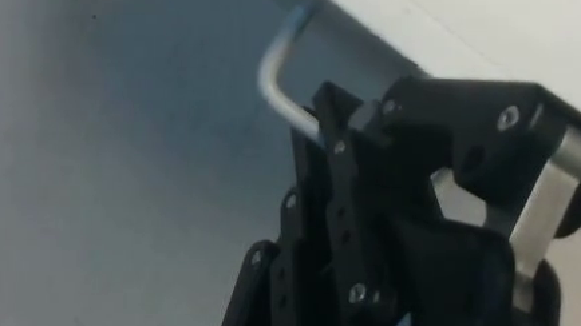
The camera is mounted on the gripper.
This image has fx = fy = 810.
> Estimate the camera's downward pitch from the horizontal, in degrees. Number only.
83
